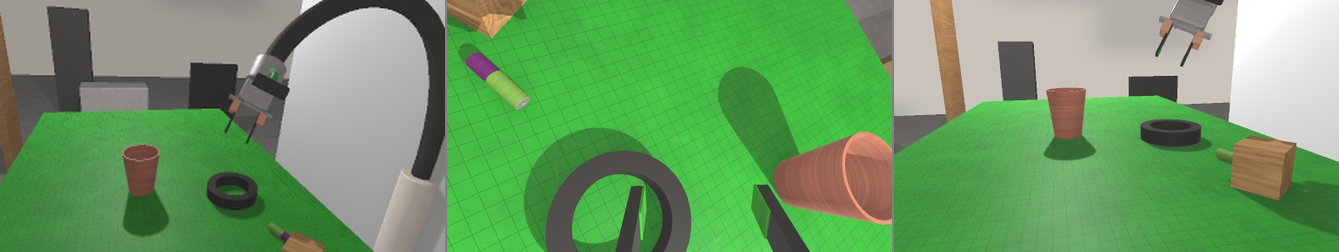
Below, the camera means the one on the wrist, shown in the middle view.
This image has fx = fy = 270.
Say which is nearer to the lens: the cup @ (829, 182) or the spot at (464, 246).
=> the spot at (464, 246)
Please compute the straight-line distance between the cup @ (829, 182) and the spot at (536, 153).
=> roughly 238 mm
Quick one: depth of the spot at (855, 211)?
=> roughly 206 mm
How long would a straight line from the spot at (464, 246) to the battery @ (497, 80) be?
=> roughly 120 mm
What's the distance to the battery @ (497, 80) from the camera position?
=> roughly 204 mm
